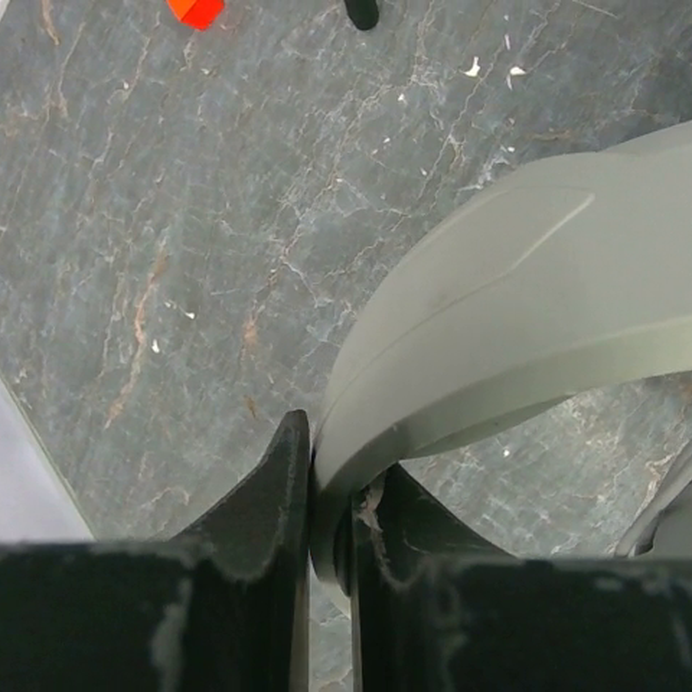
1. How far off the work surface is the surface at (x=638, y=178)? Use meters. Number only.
0.287
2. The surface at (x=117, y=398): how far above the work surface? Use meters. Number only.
0.000
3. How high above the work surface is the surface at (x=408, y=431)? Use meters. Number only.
0.295
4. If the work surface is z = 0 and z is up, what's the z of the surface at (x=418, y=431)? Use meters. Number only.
0.295
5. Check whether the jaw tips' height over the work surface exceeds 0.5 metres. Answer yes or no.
no
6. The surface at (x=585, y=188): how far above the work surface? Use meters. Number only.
0.286
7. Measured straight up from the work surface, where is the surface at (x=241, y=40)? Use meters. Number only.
0.000
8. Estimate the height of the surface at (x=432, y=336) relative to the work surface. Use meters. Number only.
0.293
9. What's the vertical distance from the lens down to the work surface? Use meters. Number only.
0.373
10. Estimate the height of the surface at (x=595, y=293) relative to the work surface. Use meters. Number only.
0.296
